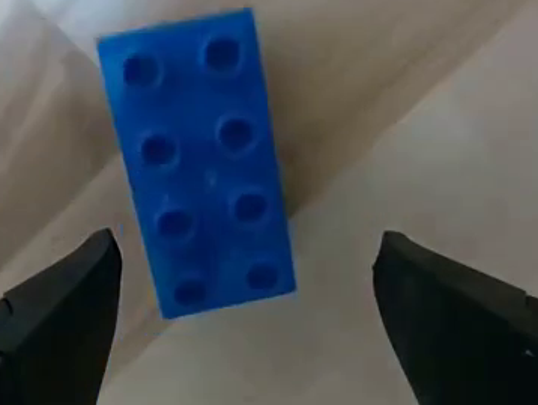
Q: open gripper how much for the blue block? (in centimeters)
A: 3.1 centimeters
Q: camera to the blue block distance pls
(in centimeters)
A: 9.9 centimeters
Q: How long do you think the blue block is? (in centimeters)
A: 6.1 centimeters
